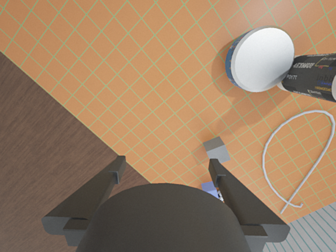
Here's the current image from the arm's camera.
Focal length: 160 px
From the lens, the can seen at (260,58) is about 21 cm away.
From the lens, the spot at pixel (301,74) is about 20 cm away.
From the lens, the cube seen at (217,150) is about 27 cm away.
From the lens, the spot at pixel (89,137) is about 127 cm away.
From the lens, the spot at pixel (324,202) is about 35 cm away.
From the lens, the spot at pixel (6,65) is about 108 cm away.
